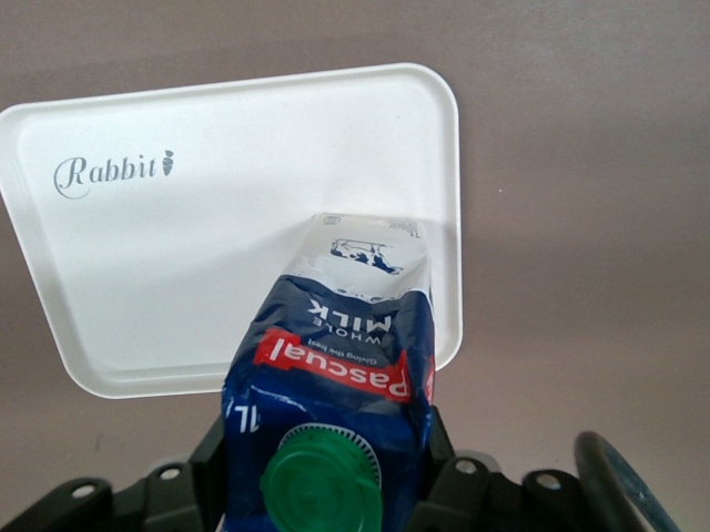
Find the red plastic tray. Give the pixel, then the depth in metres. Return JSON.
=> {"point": null, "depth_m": null}
Locate the tray with one point. Return JSON.
=> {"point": [168, 278]}
If I'm looking through this camera, how far away is the blue milk carton? In metres, please. Return JSON.
=> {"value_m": 0.144}
